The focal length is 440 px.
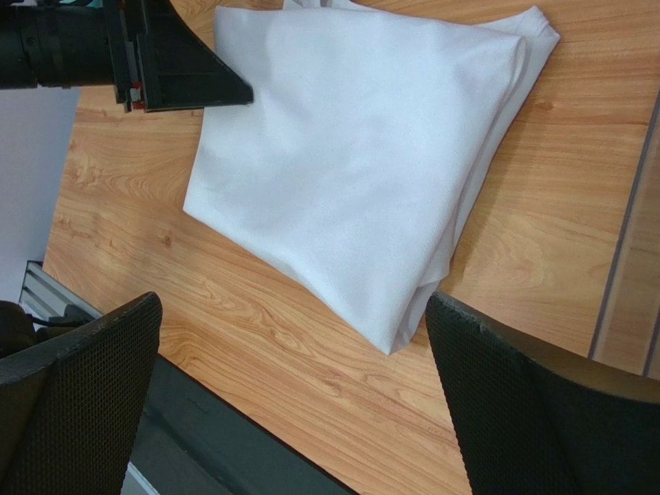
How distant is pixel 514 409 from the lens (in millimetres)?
92

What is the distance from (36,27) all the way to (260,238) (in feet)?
0.69

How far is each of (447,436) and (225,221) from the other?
0.22m

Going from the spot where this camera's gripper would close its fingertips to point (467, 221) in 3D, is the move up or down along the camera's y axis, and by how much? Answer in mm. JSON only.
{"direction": "up", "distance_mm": 32}

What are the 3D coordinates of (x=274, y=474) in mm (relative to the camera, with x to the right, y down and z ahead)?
(-43, 175, 338)

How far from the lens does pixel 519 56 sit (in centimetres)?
24.2

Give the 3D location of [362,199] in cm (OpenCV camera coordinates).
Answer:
(2.0, -3.1, 28.4)

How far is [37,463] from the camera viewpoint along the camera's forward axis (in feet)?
0.24

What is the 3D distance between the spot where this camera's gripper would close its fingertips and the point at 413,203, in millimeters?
135

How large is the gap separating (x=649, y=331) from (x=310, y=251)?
0.605 feet

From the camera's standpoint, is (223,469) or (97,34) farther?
(223,469)

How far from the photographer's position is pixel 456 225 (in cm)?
26.4

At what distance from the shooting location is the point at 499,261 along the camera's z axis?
26.0 cm

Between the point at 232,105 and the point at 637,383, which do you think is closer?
the point at 637,383

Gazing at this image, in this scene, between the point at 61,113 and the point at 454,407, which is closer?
the point at 454,407

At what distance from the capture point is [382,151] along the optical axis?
0.929 ft

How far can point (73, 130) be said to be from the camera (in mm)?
677

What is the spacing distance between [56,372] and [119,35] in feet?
0.92

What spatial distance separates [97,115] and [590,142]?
62.8cm

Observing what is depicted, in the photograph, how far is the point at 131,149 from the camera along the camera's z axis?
54.7cm

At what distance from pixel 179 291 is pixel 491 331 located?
1.280 feet

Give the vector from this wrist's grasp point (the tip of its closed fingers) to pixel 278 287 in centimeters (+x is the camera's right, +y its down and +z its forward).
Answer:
(-3.1, 1.6, 21.3)

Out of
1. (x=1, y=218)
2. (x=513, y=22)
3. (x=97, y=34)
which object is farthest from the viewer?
(x=1, y=218)

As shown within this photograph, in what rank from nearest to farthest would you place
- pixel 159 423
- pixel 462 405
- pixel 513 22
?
pixel 462 405 < pixel 513 22 < pixel 159 423

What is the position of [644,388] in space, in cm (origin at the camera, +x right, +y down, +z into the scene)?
(4.9, 2.2, 7.2)

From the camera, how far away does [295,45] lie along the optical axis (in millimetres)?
338

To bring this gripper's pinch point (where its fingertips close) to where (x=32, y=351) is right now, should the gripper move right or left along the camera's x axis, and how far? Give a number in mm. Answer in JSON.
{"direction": "left", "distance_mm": 53}
